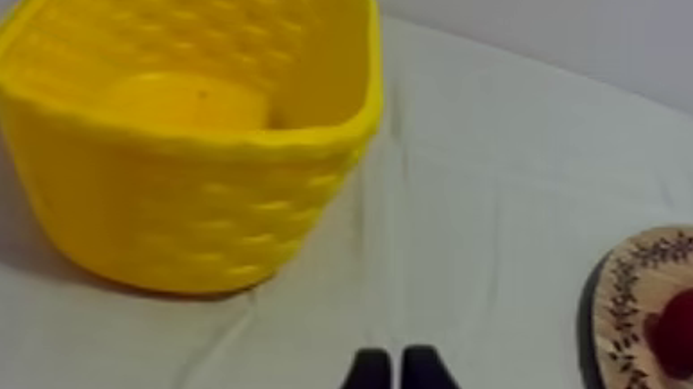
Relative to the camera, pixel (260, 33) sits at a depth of 48.8 cm.
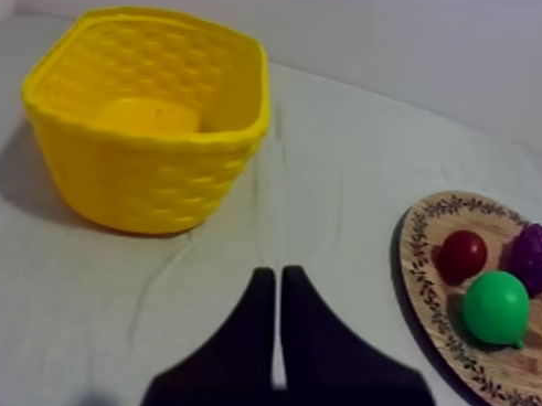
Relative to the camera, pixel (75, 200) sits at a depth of 32.8 cm.
